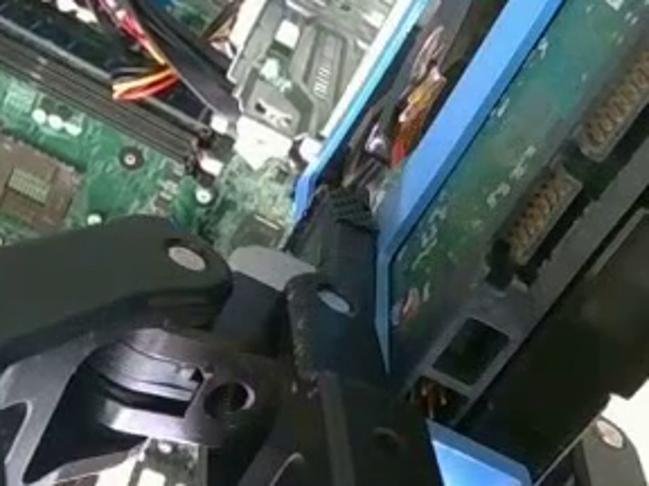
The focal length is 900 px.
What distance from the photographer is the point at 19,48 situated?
0.406 metres

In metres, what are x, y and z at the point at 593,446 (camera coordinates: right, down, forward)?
(0.035, 0.027, 0.114)

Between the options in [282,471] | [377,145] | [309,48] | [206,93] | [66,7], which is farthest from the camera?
[66,7]

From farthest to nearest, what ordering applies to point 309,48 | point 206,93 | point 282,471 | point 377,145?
point 206,93 > point 309,48 > point 377,145 > point 282,471

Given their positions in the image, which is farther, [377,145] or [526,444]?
[377,145]

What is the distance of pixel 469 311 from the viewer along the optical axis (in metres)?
0.107

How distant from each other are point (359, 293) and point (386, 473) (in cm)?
4.7

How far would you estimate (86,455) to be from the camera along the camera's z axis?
0.328ft

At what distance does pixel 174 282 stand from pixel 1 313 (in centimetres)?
2.2

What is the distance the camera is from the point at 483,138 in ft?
0.421

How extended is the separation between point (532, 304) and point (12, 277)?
0.191 ft

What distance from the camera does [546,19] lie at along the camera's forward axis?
0.122 m

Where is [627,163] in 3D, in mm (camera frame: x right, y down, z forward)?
(33, -9, 98)

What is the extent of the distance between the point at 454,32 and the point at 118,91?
0.226 m

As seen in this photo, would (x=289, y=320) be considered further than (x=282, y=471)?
Yes

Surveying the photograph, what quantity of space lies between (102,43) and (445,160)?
1.002 ft

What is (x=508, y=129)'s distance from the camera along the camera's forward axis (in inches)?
4.72

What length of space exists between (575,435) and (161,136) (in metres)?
0.340

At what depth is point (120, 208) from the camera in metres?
0.452

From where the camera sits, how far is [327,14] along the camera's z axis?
269mm

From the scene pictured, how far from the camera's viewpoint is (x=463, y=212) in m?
0.121

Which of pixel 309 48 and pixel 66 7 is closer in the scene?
pixel 309 48

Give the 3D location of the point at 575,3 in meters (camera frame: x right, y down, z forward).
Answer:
(0.032, -0.031, 0.117)
